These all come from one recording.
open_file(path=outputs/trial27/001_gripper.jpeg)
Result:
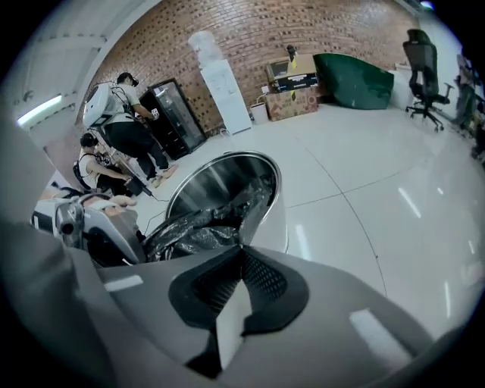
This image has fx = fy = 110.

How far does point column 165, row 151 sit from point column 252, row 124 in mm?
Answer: 1540
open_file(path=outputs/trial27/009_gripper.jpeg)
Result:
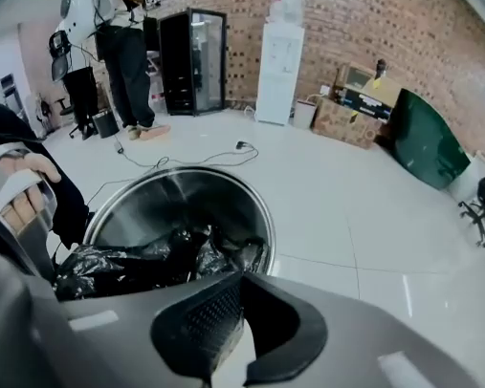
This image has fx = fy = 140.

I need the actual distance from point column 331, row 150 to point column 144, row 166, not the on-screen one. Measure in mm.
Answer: 1308
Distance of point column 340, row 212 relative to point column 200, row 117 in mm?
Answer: 1506
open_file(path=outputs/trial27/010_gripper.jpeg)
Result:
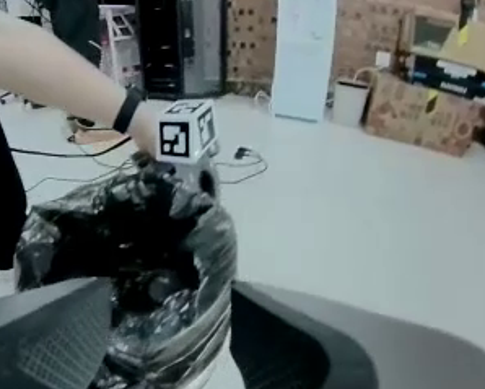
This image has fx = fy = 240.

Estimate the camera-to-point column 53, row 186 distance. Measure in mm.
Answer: 739
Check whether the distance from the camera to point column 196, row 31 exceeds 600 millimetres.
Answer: yep
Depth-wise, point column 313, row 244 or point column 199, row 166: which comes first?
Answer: point column 199, row 166
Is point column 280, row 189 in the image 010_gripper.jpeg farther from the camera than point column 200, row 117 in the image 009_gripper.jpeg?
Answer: nope
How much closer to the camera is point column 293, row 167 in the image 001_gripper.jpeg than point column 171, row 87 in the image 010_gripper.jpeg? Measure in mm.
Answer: 1045
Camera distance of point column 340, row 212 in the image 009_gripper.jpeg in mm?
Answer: 566
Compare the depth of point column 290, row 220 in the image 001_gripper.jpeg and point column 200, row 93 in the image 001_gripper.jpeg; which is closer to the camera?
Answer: point column 290, row 220 in the image 001_gripper.jpeg
